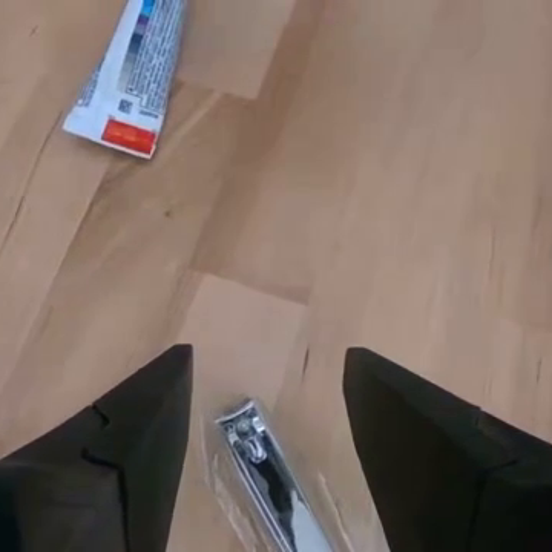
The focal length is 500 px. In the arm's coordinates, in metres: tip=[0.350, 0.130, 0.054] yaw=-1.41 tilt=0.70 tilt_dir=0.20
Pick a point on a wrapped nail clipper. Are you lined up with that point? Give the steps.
Wrapped nail clipper: at (259, 459)
Where the gripper would land if lowered straight down: (269, 396)
Gap right in the image ≈ -0.003 m
Gap up in the image ≈ -0.020 m
Image right, in the arm's axes = (cos(yaw), sin(yaw)) = (cos(-1.41), sin(-1.41)) = (0.160, -0.987)
Image up, in the arm's axes = (-sin(yaw), cos(yaw)) = (0.987, 0.160)
Move = gap right × image right + gap up × image up = -0.003 × (0.160, -0.987) + (-0.020) × (0.987, 0.160) = (-0.020, 0.000) m
Goal = tip + move = (0.350, 0.130) + (-0.020, 0.000) = (0.330, 0.130) m
Distance to move = √((-0.020)² + 0.000²) = 0.02000 m
Lined up (within 0.02 m)? 0.02000 ≥ 0.02, so no
